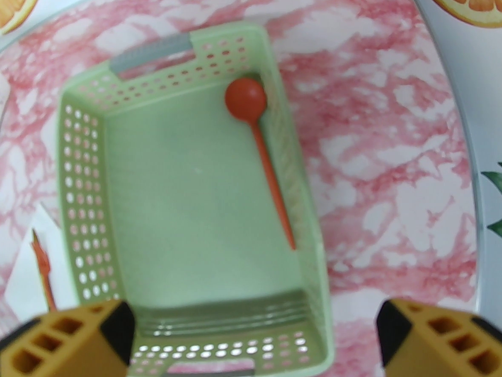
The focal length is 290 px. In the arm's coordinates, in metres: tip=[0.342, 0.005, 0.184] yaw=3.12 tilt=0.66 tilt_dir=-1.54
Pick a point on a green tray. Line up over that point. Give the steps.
Green tray: pixel (171, 224)
Spot straight below the gripper: (266, 268)
Offset right in the image ≈ -0.096 m
Offset up in the image ≈ 0.043 m
Image right, in the arm's axes = (cos(yaw), sin(yaw)) = (cos(3.12), sin(3.12)) = (-1.000, 0.022)
Image up, in the arm's axes = (-sin(yaw), cos(yaw)) = (-0.022, -1.000)
Move = offset right × image right + offset up × image up = -0.096 × (-1.000, 0.022) + 0.043 × (-0.022, -1.000) = (0.095, -0.045) m
Goal = tip + move = (0.342, 0.005) + (0.095, -0.045) = (0.437, -0.040) m
Length of the move = √(0.095² + (-0.045)²) = 0.105 m
Lined up before the move (within 0.02 m)? 0.105 ≥ 0.02, so no
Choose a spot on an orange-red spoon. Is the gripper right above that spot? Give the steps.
Orange-red spoon: pixel (245, 94)
Spot straight below the gripper: (266, 268)
Offset right in the image ≈ -0.019 m
Offset up in the image ≈ 0.166 m
Image right, in the arm's axes = (cos(yaw), sin(yaw)) = (cos(3.12), sin(3.12)) = (-1.000, 0.022)
Image up, in the arm's axes = (-sin(yaw), cos(yaw)) = (-0.022, -1.000)
Move = offset right × image right + offset up × image up = -0.019 × (-1.000, 0.022) + 0.166 × (-0.022, -1.000) = (0.015, -0.166) m
Goal = tip + move = (0.342, 0.005) + (0.015, -0.166) = (0.357, -0.161) m
Length of the move = √(0.015² + (-0.166)²) = 0.167 m
Lined up (within 0.02 m)? 0.167 ≥ 0.02, so no
